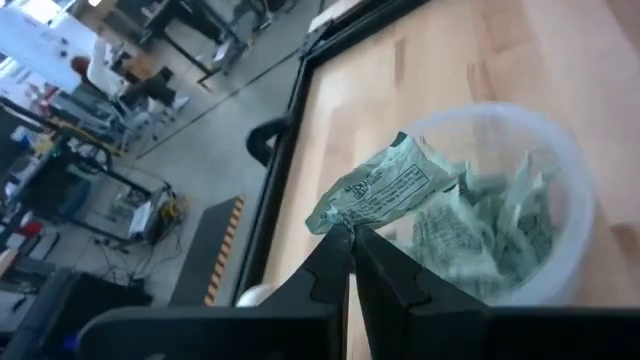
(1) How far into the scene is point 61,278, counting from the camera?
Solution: 2228 mm.
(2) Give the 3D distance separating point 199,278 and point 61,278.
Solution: 1080 mm.
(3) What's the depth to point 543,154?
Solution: 127 mm.
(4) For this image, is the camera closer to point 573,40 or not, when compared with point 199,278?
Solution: Yes.
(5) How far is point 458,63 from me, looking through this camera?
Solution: 305 mm.
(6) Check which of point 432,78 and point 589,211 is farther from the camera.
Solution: Point 432,78.
